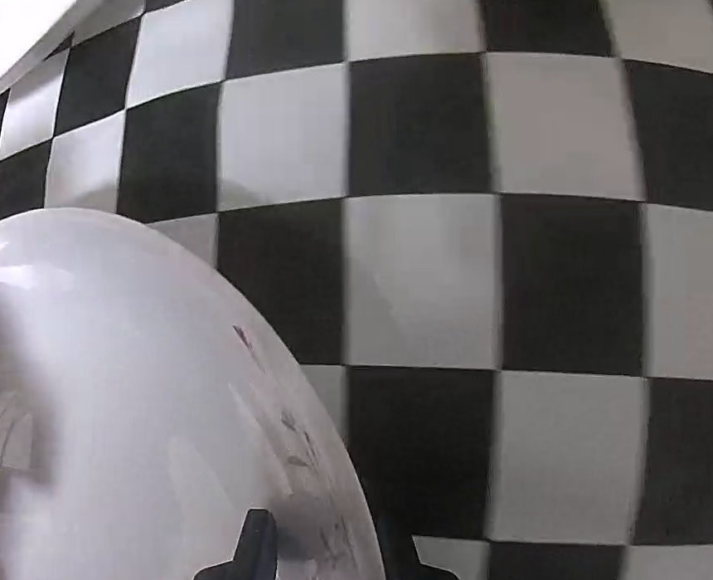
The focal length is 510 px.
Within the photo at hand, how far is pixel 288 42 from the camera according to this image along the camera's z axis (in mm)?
143

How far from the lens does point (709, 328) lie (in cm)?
10.7

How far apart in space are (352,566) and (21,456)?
0.396 feet

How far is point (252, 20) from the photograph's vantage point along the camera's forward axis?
147mm

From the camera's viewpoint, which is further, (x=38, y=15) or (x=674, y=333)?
(x=38, y=15)

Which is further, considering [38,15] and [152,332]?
[38,15]

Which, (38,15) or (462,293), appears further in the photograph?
(38,15)

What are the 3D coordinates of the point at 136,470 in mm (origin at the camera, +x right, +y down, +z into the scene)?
(-61, 48, 127)

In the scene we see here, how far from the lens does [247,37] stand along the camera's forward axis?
0.147 m

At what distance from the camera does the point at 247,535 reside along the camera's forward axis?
9.3 centimetres

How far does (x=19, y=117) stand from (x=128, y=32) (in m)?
0.058

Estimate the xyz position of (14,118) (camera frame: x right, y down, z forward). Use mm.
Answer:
(-137, -79, 171)

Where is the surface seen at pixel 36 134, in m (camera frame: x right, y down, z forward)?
(-0.120, -0.066, 0.165)

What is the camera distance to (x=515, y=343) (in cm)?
11.9

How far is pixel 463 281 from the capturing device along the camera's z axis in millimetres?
123

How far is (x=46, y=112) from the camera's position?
0.542 feet

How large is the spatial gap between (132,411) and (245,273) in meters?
0.049

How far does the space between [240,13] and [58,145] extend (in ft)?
0.262

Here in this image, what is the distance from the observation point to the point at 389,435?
124mm

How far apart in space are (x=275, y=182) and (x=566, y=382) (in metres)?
0.090

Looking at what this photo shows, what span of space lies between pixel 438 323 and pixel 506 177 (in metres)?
0.041
